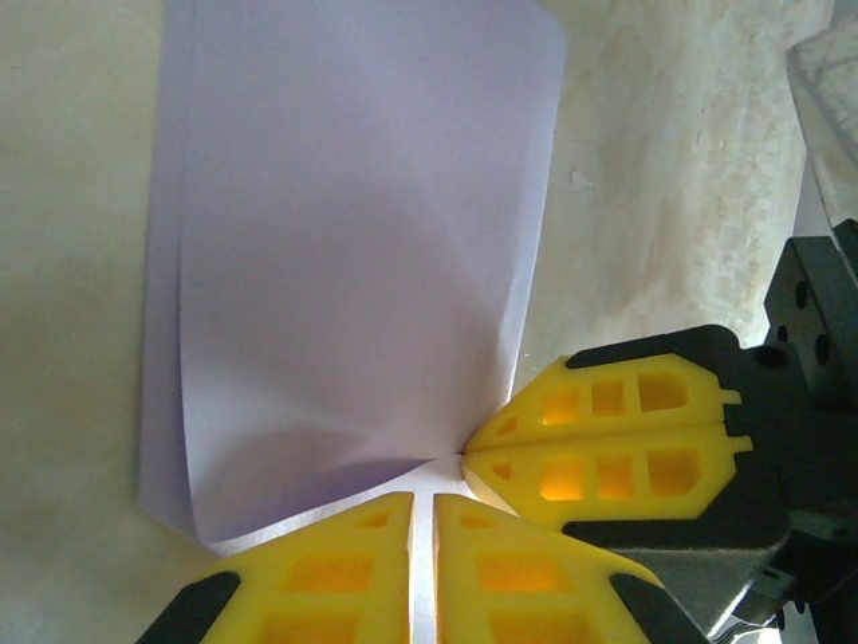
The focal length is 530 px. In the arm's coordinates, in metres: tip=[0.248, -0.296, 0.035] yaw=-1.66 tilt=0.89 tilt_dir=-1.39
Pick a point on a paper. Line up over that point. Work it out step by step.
Paper: pixel (362, 242)
Spot straight below the gripper: (341, 476)
Error right in the picture ≈ 0.006 m
Error up in the picture ≈ 0.047 m
Picture right, in the arm's axes = (cos(yaw), sin(yaw)) = (cos(-1.66), sin(-1.66)) = (-0.089, -0.996)
Picture up, in the arm's axes = (-sin(yaw), cos(yaw)) = (0.996, -0.089)
Move = error right × picture right + error up × picture up = 0.006 × (-0.089, -0.996) + 0.047 × (0.996, -0.089) = (0.046, -0.010) m
Target = tip + move = (0.248, -0.296) + (0.046, -0.010) = (0.294, -0.306) m
Distance to move = √(0.046² + (-0.010)²) = 0.047 m
Lined up to begin with (within 0.02 m)? 0.047 ≥ 0.02, so no
